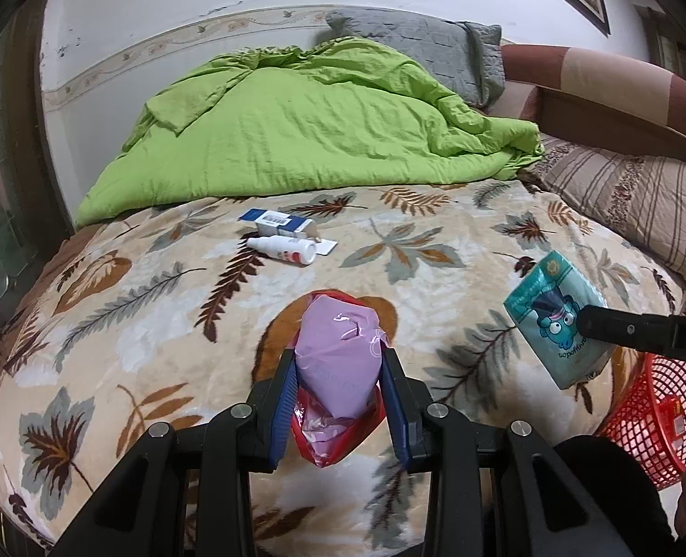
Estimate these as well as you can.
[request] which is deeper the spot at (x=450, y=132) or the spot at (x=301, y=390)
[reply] The spot at (x=450, y=132) sits farther back.
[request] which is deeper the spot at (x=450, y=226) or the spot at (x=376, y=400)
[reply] The spot at (x=450, y=226) sits farther back.
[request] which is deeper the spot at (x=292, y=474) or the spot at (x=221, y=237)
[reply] The spot at (x=221, y=237) sits farther back.
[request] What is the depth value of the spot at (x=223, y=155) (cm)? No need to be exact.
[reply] I'd say 53 cm.
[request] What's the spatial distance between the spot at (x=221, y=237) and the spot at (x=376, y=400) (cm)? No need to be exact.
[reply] The distance is about 36 cm.
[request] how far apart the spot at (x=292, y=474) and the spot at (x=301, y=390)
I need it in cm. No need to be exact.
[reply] It comes to 9 cm.
